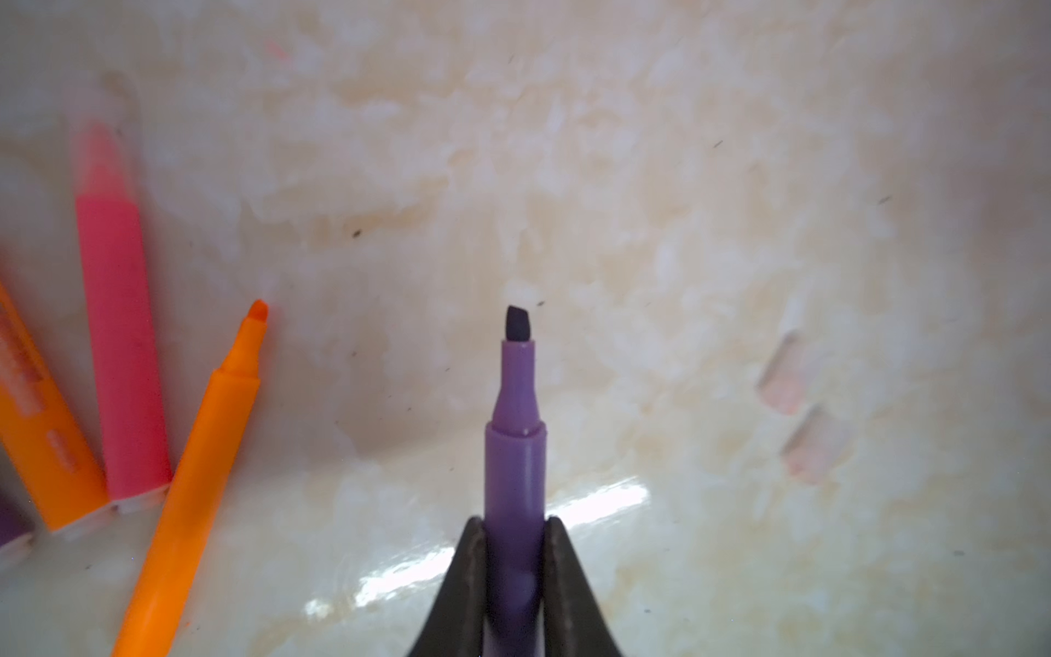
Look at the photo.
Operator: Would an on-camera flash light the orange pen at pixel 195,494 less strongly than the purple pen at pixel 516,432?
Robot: yes
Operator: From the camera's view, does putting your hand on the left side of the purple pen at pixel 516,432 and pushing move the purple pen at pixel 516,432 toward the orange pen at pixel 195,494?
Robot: no
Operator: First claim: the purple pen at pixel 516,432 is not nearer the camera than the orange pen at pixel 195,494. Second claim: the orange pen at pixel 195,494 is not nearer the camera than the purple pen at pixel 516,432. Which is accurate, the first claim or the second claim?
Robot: the second claim
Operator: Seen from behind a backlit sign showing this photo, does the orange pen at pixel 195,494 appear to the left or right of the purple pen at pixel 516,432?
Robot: right
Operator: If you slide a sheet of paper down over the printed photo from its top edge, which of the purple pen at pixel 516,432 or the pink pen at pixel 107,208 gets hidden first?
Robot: the pink pen
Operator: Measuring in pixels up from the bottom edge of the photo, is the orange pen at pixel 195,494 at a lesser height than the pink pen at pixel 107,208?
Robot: yes
